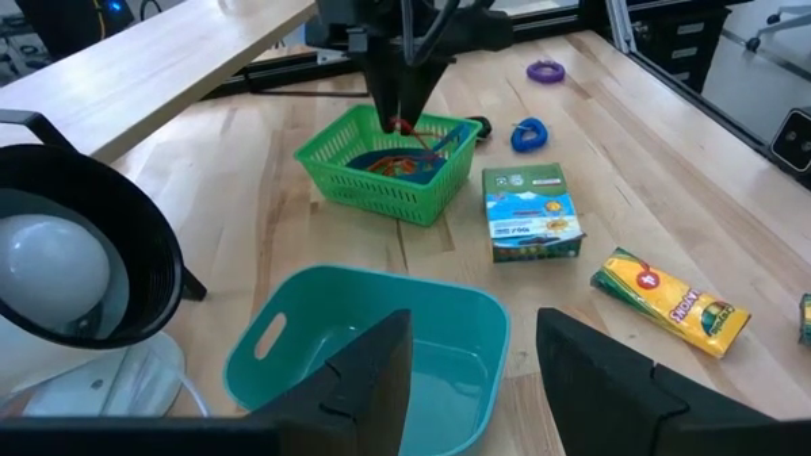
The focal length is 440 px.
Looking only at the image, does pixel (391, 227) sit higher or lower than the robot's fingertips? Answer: higher
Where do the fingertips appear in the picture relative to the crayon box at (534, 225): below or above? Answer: below
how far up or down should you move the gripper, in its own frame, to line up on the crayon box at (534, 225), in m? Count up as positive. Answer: -0.048
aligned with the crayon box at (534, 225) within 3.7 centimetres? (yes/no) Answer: no
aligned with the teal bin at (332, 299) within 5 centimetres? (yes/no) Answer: no
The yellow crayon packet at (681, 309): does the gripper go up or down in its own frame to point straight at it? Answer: down
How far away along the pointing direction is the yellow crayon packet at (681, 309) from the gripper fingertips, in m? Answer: 0.161
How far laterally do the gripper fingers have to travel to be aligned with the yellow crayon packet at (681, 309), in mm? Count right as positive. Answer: +151
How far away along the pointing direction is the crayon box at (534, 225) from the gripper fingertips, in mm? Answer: 240
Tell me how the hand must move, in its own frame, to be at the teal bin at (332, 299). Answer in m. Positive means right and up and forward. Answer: -0.084, -0.084, +0.180
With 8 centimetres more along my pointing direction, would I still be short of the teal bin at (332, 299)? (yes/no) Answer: yes
